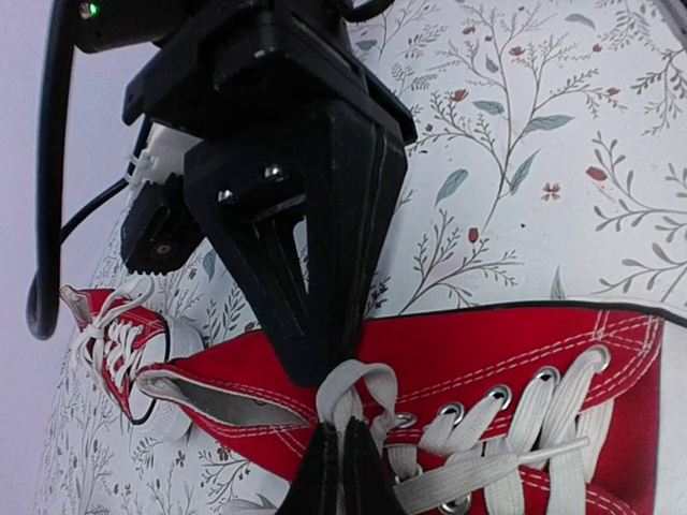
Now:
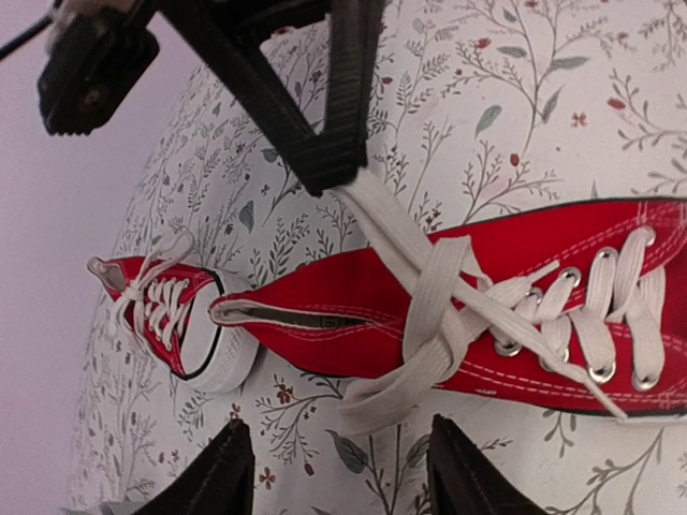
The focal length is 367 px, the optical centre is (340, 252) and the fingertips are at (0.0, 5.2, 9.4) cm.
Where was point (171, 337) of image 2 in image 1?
[122, 380]
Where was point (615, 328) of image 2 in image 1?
[532, 478]
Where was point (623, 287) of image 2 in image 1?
[555, 423]
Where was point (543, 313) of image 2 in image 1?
[456, 442]
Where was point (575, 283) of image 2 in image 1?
[503, 406]
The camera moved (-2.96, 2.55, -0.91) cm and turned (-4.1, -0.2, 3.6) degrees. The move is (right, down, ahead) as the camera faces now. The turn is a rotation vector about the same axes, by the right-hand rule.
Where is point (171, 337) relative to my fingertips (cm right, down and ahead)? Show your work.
In image 1: (122, 380)
Lens distortion: too large to triangulate
Depth by eye ≈ 23.1 cm
Right of the camera ≈ -11.7 cm
Down from the camera ≈ 5.9 cm
Offset = (right, down, depth) - fingertips = (-11.7, 5.9, 23.1) - (0.0, 5.2, 9.4) = (-11.7, 0.7, 13.7) cm
Between the fingers? no
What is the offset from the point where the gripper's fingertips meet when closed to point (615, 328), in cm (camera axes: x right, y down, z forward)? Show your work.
In image 1: (532, 478)
Lens distortion: too large to triangulate
Depth by eye ≈ 8.8 cm
Right of the camera ≈ 8.3 cm
Down from the camera ≈ 2.3 cm
Offset = (right, down, depth) - fingertips = (8.3, 2.3, 8.8) - (0.0, 5.2, 9.4) = (8.3, -2.9, -0.6) cm
Between the fingers? no
